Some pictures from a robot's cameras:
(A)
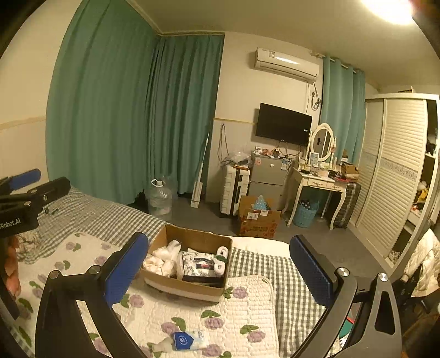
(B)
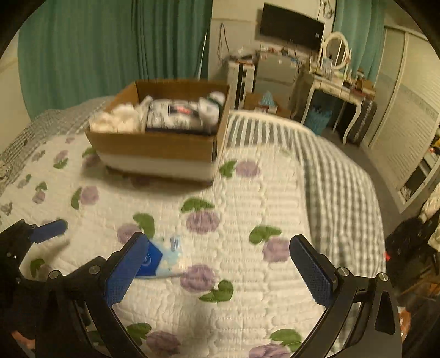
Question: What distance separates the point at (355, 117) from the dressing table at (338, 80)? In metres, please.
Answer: 0.49

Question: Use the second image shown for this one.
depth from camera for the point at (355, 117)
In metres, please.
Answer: 1.42

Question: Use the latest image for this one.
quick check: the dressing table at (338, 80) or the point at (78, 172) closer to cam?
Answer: point at (78, 172)

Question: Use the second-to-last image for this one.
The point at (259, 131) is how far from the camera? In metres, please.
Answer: 2.01

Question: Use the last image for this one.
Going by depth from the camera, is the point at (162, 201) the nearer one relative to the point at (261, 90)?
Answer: yes

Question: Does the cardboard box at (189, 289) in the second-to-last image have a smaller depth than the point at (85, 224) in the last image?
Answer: no

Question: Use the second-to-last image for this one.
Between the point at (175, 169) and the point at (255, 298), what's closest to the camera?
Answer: point at (255, 298)

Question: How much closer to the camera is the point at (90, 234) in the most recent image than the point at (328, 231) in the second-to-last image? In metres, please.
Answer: 1.70

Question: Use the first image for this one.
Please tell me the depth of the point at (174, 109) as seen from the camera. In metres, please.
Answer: 2.07

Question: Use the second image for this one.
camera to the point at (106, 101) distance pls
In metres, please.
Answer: 0.44

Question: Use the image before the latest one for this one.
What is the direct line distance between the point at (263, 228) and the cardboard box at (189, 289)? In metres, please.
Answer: 1.44

